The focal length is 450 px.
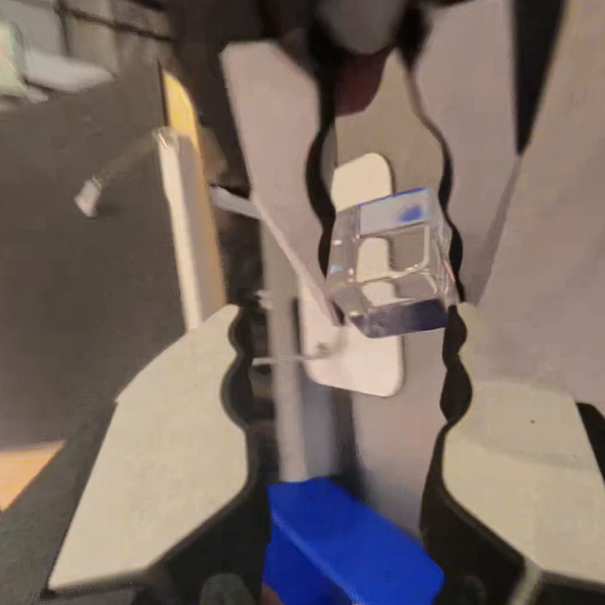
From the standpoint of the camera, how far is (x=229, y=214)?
8.494 ft

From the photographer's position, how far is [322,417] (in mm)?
527

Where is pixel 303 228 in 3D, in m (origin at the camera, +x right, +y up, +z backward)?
(0.002, 0.024, -0.155)

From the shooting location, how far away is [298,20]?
0.12 meters

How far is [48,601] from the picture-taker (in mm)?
58

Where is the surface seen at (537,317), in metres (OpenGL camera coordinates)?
(0.160, -0.011, -0.288)

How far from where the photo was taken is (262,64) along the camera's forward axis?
5.15 inches

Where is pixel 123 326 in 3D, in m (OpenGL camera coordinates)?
(-0.137, -0.022, -0.370)

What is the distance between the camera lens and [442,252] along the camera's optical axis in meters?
0.15

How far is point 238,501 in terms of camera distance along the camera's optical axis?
0.07 m

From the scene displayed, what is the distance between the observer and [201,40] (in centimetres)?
13.1

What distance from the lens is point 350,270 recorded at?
15.3 cm
